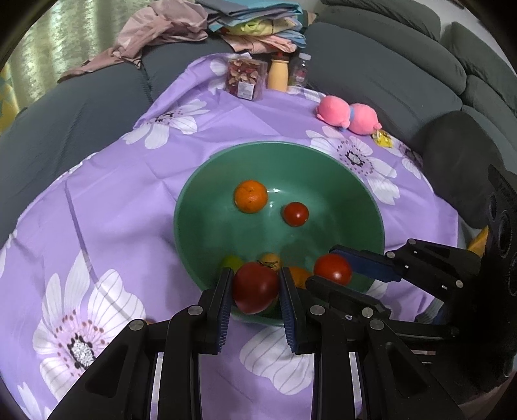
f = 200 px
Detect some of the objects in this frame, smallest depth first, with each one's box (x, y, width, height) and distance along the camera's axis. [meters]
green lime: [220, 255, 24, 18]; 0.195 m
green bowl: [174, 142, 211, 183]; 0.227 m
orange tangerine: [234, 180, 34, 34]; 0.239 m
pink plush toy: [316, 96, 66, 39]; 0.414 m
yellow wrapped candy: [372, 130, 21, 18]; 0.470 m
orange bottle: [267, 52, 22, 40]; 0.523 m
clear plastic bottle: [288, 53, 23, 35]; 0.527 m

